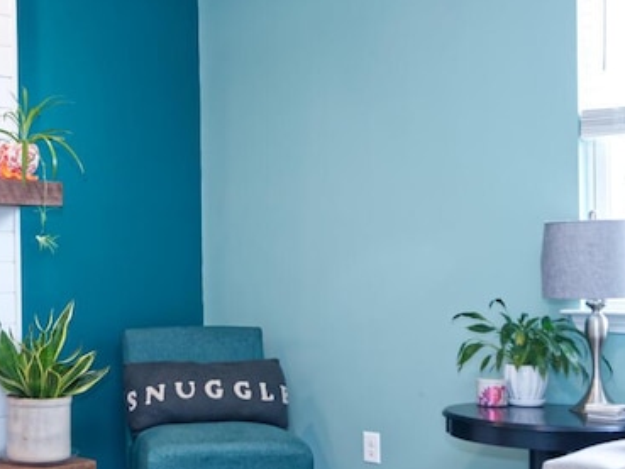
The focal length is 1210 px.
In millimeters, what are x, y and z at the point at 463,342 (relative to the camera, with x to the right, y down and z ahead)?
(514, 370, 4149)

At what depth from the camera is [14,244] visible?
4113mm

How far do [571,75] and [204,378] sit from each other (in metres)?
1.67

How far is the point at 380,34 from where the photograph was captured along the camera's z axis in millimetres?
4422

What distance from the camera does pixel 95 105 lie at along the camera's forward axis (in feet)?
15.5

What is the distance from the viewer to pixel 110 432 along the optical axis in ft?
15.5

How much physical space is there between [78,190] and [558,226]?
1998mm

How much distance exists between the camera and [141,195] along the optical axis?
16.0 feet

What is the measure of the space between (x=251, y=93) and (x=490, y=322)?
1.48m

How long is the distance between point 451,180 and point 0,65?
5.24 ft

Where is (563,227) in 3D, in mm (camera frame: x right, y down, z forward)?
(711, -19, 3456)

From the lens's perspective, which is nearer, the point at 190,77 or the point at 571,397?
the point at 571,397

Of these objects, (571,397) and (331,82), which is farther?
(331,82)

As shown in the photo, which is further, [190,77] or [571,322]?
[190,77]

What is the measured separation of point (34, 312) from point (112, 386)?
0.48 metres

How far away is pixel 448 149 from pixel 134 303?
146 cm

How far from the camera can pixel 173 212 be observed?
5.01 meters

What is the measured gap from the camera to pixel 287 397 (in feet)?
14.7

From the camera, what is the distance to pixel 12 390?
3.93m

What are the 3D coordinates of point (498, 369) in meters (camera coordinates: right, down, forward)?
(0.58, 0.42, 3.78)

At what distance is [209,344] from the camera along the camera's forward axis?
4.58 meters
